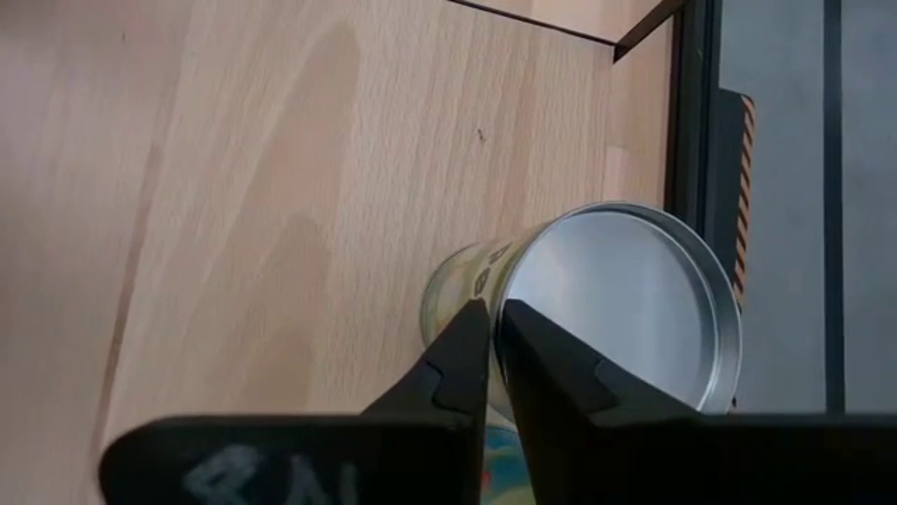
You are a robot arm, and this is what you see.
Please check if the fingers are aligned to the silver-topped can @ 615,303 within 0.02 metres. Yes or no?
No
